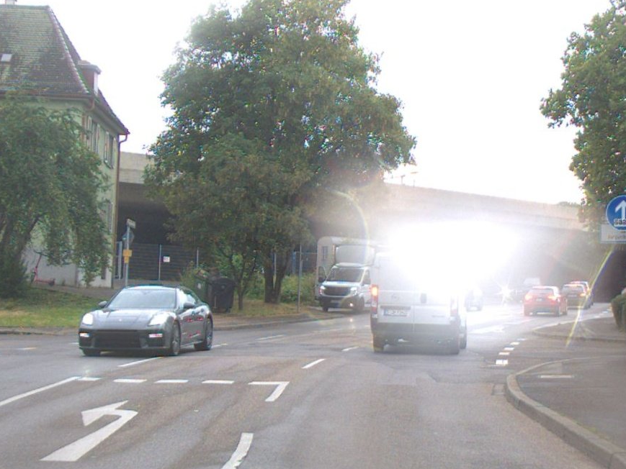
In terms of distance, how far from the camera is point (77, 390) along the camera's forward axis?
655 inches

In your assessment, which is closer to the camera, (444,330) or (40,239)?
(444,330)

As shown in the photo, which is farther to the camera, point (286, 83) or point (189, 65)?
point (189, 65)

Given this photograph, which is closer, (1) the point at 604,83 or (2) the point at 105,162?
(1) the point at 604,83

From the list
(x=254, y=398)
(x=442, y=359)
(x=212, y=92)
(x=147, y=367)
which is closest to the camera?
(x=254, y=398)

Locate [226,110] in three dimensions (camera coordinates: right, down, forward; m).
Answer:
(-3.79, -5.22, 51.68)

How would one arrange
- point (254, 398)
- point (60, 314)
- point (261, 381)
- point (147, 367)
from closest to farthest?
point (254, 398) → point (261, 381) → point (147, 367) → point (60, 314)

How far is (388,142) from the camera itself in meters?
54.7

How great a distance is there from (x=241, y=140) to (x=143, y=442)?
127ft

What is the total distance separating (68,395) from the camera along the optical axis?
1616 centimetres

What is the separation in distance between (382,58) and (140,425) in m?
43.8

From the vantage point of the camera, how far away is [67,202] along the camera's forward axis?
132 feet

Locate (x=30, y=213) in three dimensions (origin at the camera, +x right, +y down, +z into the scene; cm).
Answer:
(-945, -66, 3947)

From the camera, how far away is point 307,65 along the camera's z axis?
169 feet

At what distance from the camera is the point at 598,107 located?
4214 centimetres

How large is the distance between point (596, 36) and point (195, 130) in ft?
68.4

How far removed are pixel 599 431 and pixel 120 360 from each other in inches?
551

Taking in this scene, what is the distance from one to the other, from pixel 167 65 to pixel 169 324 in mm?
31204

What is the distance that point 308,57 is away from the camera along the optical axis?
5261 centimetres

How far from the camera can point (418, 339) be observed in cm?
2608

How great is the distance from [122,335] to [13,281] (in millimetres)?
19209

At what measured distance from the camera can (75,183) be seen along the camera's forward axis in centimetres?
4147

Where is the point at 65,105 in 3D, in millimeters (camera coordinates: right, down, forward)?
(-10157, -5073, 48640)
